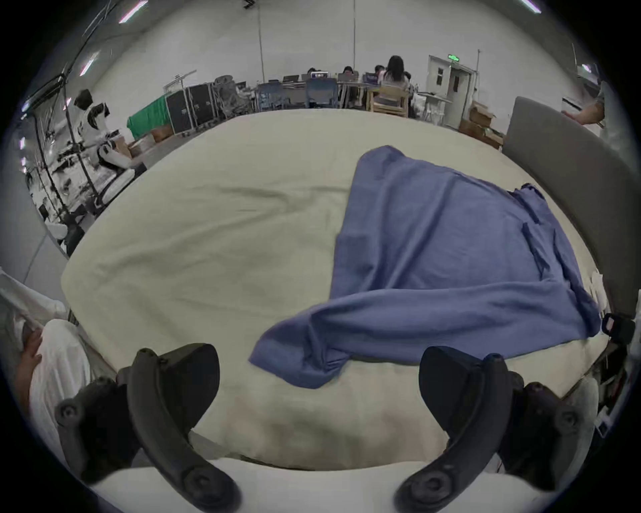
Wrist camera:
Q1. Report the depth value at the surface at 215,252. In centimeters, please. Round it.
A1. Depth: 23 centimeters.

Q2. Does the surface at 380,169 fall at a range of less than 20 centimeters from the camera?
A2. No

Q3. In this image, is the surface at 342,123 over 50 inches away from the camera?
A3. No

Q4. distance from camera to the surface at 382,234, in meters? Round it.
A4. 0.23 meters, roughly.

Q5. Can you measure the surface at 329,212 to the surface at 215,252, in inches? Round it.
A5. I get 7 inches.

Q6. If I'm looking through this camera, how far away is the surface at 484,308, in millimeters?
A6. Depth: 156 millimeters.

